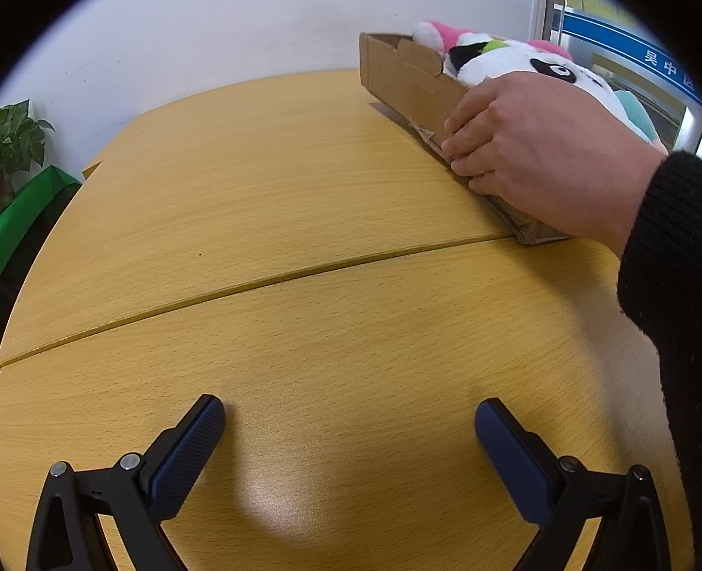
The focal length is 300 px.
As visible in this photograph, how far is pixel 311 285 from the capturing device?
0.497 feet

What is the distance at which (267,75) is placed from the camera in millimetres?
504

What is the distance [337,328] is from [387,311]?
0.085ft

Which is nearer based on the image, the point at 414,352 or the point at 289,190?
the point at 414,352

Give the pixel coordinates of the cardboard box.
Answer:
(410, 89)

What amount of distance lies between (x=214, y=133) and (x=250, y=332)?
27.8 centimetres

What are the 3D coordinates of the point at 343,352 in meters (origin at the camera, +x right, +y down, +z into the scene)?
(-0.003, 0.030, 0.129)

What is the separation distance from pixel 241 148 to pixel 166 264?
0.502 feet

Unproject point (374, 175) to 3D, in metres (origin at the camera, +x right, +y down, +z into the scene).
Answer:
(0.018, -0.084, 0.217)

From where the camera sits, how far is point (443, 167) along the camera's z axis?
23.6cm

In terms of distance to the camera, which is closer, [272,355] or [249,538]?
[249,538]

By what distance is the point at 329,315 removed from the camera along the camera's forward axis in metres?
0.141

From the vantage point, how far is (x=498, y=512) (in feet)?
0.279

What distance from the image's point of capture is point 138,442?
9.6cm

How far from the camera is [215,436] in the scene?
96 millimetres

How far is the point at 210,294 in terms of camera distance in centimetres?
14.7

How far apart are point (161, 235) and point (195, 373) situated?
0.112m

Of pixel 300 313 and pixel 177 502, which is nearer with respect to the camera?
pixel 177 502
